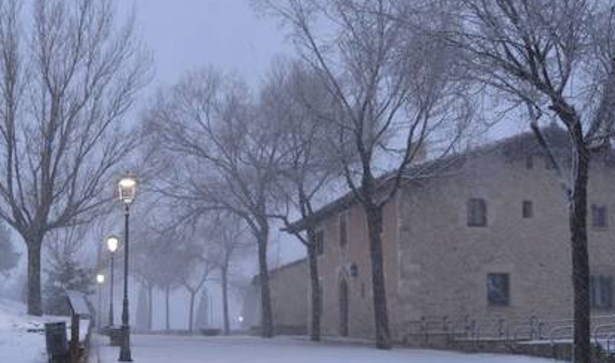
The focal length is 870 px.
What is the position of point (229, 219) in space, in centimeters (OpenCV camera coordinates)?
(-422, 203, 4638)

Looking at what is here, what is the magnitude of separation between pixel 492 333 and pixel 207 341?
10.4 meters

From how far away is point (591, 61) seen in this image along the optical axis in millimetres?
15025

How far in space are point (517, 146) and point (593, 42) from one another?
1748cm

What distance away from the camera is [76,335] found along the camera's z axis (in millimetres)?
14000

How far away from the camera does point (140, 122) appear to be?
32.6m

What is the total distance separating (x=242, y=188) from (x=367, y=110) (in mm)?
8109

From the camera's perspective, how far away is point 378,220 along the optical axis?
27.7 m

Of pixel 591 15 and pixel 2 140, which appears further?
pixel 2 140

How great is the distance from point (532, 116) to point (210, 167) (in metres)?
21.1

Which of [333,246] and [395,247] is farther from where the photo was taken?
[333,246]

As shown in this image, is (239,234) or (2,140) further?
(239,234)

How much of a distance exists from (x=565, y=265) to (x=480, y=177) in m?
4.47

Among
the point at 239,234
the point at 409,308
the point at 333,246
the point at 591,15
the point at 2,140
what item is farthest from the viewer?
the point at 239,234

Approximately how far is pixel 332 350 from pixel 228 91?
13770mm

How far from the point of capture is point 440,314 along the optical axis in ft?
102

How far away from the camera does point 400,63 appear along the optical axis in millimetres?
19123

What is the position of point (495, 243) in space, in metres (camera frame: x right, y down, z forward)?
(6.62, 2.19, 31.86)

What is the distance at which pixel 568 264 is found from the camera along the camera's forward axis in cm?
3265

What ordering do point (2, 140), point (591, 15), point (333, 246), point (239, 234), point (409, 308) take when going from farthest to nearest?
point (239, 234)
point (333, 246)
point (409, 308)
point (2, 140)
point (591, 15)

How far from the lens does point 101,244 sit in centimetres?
4814

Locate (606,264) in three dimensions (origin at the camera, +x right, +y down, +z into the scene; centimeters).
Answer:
(1075, 298, 3289)

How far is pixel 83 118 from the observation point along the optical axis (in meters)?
27.1
